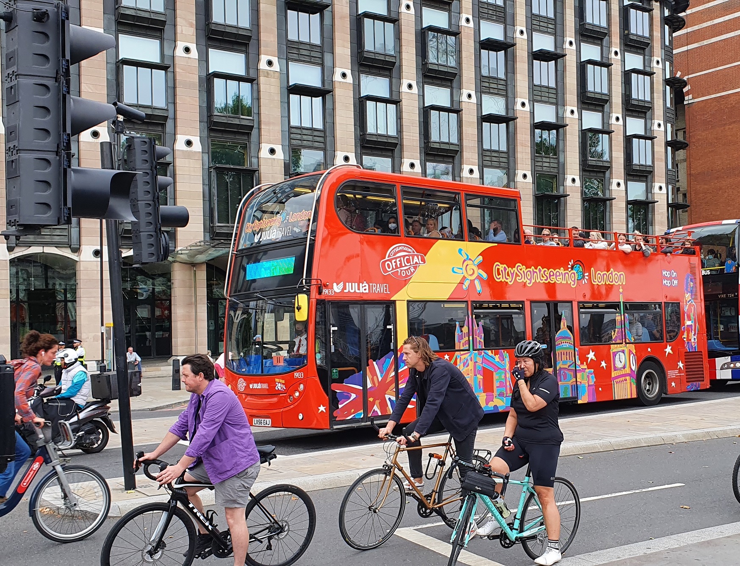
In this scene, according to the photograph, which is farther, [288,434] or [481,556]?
[288,434]

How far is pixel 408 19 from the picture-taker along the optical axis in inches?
1586

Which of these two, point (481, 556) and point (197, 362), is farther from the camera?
point (481, 556)

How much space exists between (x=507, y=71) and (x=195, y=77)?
18762mm

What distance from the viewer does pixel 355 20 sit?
3928 centimetres

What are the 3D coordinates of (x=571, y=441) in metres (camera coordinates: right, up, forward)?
(3.12, -2.46, 11.85)

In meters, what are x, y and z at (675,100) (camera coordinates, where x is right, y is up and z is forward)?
(25.47, 15.24, 63.75)

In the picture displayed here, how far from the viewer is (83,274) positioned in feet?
106

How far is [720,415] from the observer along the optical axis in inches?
595

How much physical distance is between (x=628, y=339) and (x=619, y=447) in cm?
631

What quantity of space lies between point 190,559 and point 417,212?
911 cm

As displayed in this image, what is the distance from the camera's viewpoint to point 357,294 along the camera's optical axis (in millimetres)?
12703

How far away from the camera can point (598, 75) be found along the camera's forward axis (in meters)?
47.6

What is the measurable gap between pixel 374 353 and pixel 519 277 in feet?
13.2

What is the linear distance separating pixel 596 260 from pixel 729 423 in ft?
14.9

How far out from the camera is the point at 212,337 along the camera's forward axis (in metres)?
37.4

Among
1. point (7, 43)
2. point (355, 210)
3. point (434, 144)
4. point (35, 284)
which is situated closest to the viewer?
point (7, 43)

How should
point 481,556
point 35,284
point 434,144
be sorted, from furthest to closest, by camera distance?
point 434,144 > point 35,284 > point 481,556

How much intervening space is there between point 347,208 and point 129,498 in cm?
621

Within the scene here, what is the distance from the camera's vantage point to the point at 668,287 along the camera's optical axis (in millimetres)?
18688

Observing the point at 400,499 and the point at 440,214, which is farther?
the point at 440,214

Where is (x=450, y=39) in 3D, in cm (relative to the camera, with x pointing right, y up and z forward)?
(438, 1330, 4178)

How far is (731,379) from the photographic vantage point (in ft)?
69.5
